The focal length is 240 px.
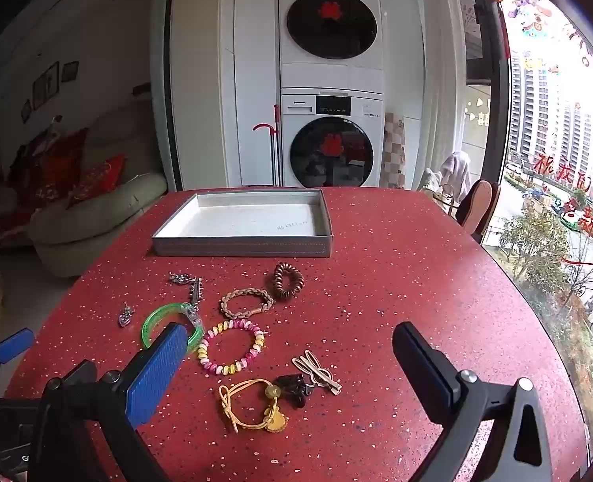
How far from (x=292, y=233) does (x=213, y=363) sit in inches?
10.21

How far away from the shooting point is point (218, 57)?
2.798ft

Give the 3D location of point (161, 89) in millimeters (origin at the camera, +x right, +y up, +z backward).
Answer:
(-672, 782, -917)

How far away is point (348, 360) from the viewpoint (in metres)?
0.213

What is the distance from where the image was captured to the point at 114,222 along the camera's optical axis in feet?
2.911

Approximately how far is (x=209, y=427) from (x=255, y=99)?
1.473 meters

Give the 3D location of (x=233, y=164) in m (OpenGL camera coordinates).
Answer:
(-0.350, 0.438, -1.298)

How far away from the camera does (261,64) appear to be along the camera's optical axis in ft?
3.672

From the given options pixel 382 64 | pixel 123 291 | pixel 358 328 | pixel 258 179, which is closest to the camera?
pixel 358 328

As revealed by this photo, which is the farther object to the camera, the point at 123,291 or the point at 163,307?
the point at 123,291

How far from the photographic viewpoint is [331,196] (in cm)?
59.6

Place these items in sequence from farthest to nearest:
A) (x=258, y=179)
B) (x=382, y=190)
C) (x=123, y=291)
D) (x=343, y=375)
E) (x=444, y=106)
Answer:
(x=258, y=179), (x=444, y=106), (x=382, y=190), (x=123, y=291), (x=343, y=375)

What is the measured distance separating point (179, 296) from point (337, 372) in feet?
0.713

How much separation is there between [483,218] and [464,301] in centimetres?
75.9

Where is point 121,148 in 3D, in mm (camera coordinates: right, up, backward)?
(-1179, 652, -1262)

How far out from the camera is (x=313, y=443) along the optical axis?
14.2 centimetres

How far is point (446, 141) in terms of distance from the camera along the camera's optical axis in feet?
3.334

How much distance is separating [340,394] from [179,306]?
20.3cm

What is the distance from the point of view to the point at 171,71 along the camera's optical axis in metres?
0.863

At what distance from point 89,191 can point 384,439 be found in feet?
5.421

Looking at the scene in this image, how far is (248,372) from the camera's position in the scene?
201 mm

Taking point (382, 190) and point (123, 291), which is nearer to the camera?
point (123, 291)
